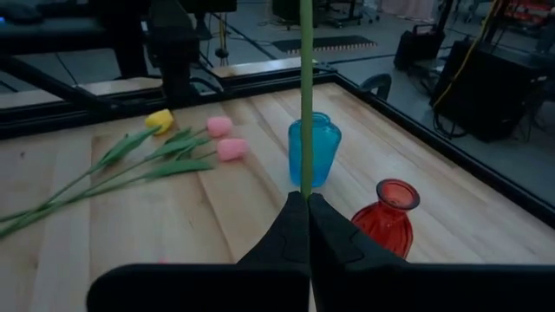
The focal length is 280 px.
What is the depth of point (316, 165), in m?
0.371
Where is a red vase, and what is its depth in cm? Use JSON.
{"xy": [382, 221], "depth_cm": 25.4}
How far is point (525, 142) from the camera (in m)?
2.021
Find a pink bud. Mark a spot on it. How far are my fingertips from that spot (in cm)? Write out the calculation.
Where the fingertips would meet: pixel (307, 205), depth ≈ 10.9 cm
Pink bud: pixel (231, 147), depth ≈ 42.4 cm
Ahead = object depth - fingertip depth = 42.4 - 10.9 = 31.5 cm
Right of the fingertips ≈ -8.3 cm
Down from the fingertips ≈ -3.3 cm
Distance = √(ahead² + right² + down²) = √(31.5² + (-8.3)² + (-3.3)²) = 32.7 cm
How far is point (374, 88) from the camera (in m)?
0.630
